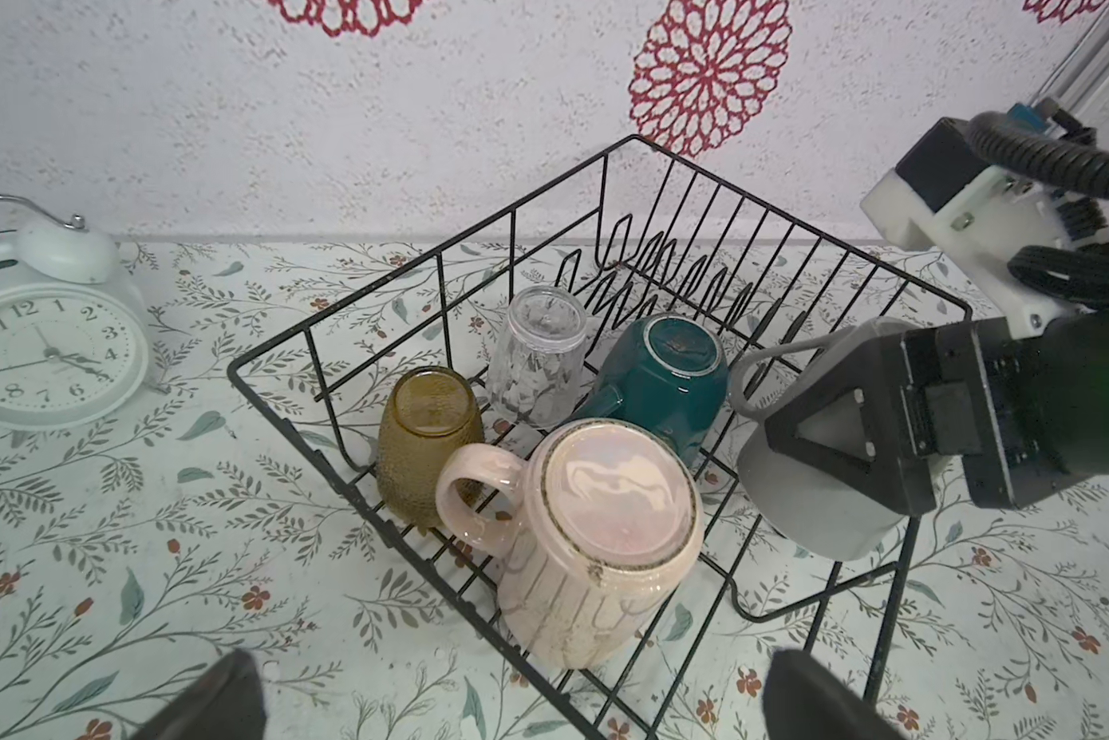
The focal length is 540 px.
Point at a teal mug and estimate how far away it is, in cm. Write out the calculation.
Location: (659, 388)
Edges: (605, 357), (719, 408)
Apparent span = √((719 - 605)² + (408 - 357)²) = 125 px
Real span ≈ 7.1 cm
Depth = focal length · real span / apparent span = 540 · 7.1 / 125 = 30.7 cm
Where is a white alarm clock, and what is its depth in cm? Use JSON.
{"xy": [21, 308], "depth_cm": 29.8}
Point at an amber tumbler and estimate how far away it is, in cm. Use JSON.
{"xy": [431, 421], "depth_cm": 29.7}
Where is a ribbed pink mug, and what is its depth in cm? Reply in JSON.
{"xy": [595, 548], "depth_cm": 22.3}
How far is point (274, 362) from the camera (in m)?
0.432
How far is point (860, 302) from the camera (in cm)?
59.9
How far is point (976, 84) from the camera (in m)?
0.613
